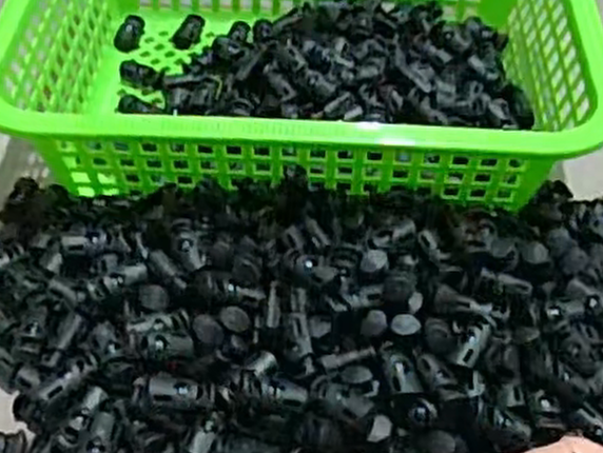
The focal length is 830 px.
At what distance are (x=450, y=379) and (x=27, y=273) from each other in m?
0.198

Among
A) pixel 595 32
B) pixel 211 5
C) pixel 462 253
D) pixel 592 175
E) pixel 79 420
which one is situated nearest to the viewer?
pixel 79 420

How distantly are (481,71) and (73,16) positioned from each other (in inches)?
9.29

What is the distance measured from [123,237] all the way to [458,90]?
201 mm

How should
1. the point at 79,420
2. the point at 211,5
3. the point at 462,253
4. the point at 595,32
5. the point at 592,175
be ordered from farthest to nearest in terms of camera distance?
1. the point at 211,5
2. the point at 592,175
3. the point at 595,32
4. the point at 462,253
5. the point at 79,420

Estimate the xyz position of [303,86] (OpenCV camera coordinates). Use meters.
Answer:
(0.001, -0.076, 0.450)

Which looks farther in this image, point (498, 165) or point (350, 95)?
point (350, 95)

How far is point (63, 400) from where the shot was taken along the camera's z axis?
331 mm

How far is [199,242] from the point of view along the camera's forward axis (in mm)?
371

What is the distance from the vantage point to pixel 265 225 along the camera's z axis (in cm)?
37.9

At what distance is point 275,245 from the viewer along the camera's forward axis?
36.7 centimetres

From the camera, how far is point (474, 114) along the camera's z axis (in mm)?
435

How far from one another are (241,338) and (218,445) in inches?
1.71

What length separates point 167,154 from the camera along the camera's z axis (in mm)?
395

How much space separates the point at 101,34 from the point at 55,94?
0.084 meters

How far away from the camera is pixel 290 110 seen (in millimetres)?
445

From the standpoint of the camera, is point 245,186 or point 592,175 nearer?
point 245,186

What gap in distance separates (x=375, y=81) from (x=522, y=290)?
147 mm

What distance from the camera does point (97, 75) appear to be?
0.498m

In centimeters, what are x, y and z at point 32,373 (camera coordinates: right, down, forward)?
(-11.3, 6.2, 34.6)

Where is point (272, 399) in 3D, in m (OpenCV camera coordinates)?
(-0.011, 0.068, 0.322)

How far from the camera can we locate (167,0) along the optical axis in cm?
54.1
